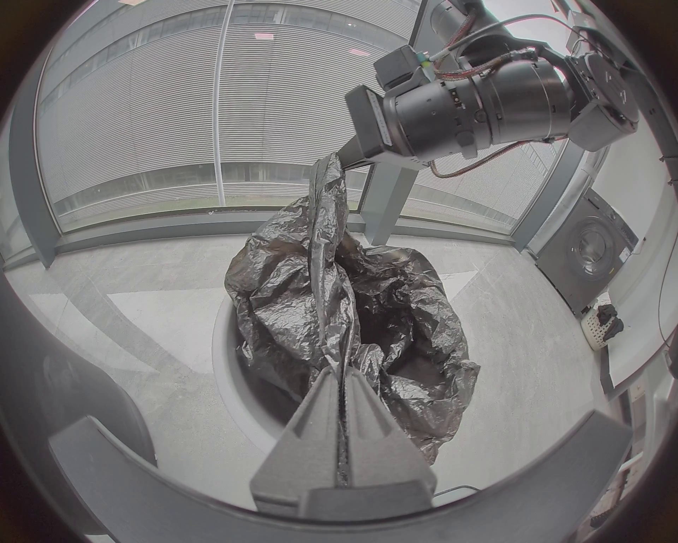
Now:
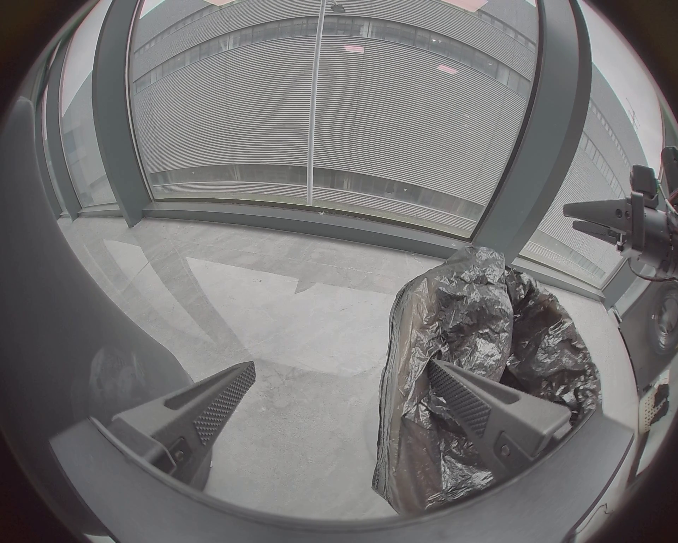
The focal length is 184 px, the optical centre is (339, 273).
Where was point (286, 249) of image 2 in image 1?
[181, 254]
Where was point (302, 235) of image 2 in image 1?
[195, 238]
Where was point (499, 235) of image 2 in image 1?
[379, 200]
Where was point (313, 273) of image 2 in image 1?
[206, 271]
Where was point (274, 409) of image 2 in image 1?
[188, 395]
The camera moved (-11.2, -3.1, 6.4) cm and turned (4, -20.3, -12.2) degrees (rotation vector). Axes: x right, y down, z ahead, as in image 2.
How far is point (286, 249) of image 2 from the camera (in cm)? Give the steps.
Match in image 1: (181, 254)
Lens distortion: too large to triangulate
Depth by eye ≈ 49.7 cm
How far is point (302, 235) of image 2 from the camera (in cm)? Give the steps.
Match in image 1: (195, 238)
Lens distortion: too large to triangulate
Depth by eye ≈ 54.5 cm
